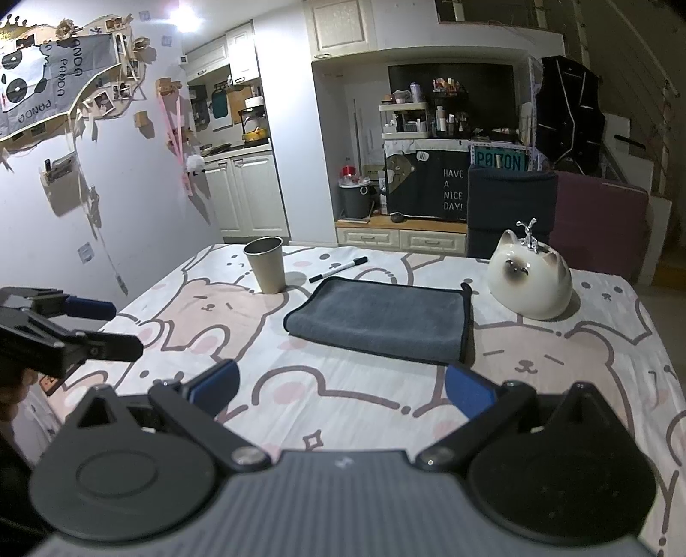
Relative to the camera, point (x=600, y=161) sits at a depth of 137.3 cm.
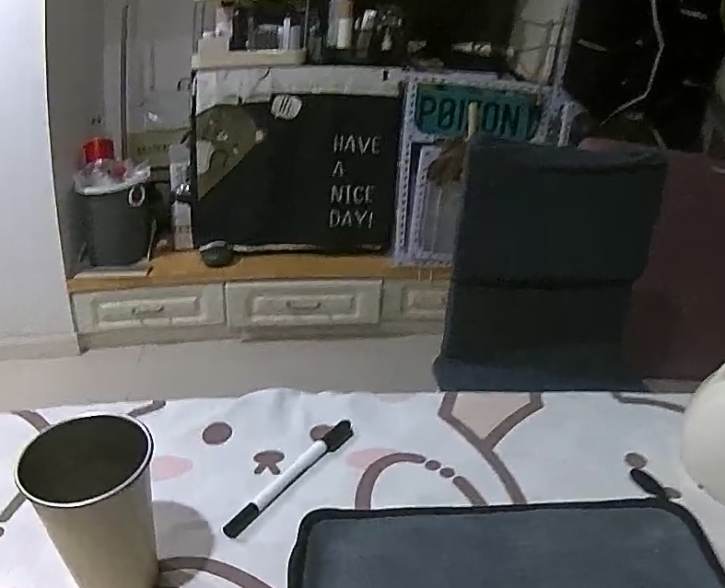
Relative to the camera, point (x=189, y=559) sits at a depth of 42.0 cm.
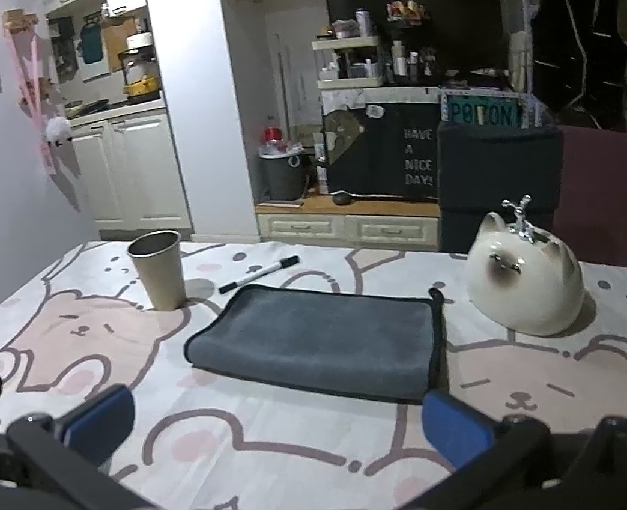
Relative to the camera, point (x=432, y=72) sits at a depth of 200.3 cm.
